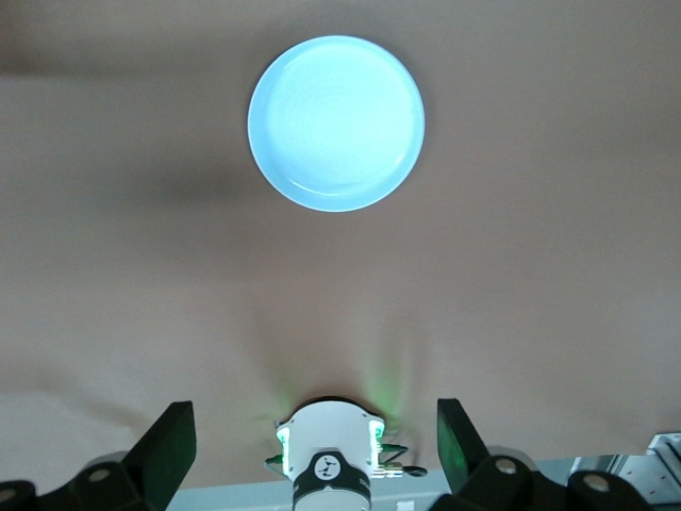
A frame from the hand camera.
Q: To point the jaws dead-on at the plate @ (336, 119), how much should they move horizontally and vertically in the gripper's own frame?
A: It's 7 mm to the right and 174 mm up in the gripper's frame.
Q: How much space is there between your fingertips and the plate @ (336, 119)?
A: Around 346 mm, I'd say.
